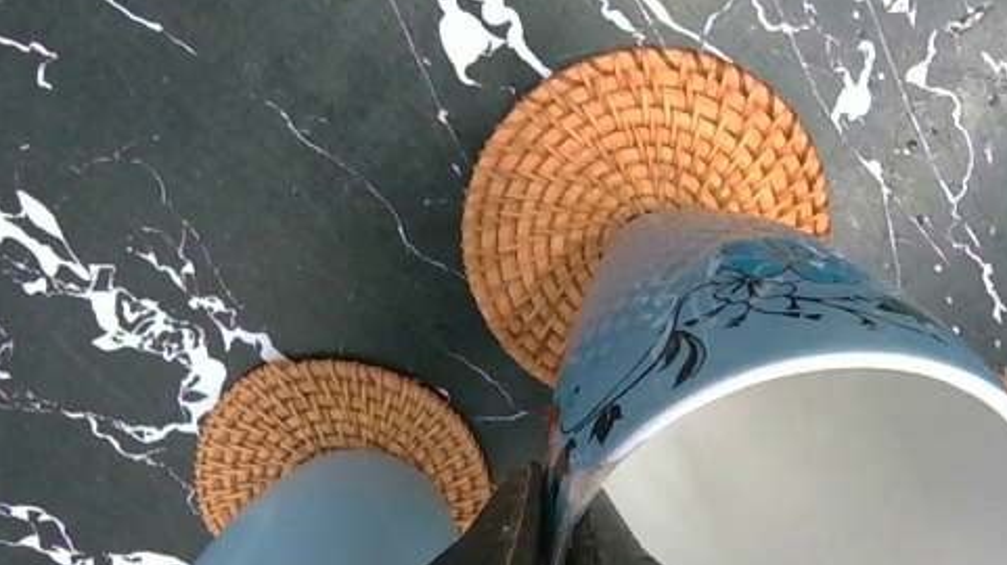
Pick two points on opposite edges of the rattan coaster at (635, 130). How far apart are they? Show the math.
Actual size: about 10.1 cm
Opposite edges: (469, 275), (785, 103)
Size in pixels = sqrt((785 - 469)^2 + (275 - 103)^2) = 360 px
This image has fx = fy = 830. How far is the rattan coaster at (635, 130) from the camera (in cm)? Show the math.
Depth = focal length * actual size / size in pixels = 830 * 10.1 / 360 = 23.3 cm
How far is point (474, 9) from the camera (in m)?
0.22
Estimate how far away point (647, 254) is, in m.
0.18
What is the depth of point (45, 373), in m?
0.26
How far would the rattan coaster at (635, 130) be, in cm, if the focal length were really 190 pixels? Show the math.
Depth = focal length * actual size / size in pixels = 190 * 10.1 / 360 = 5.3 cm
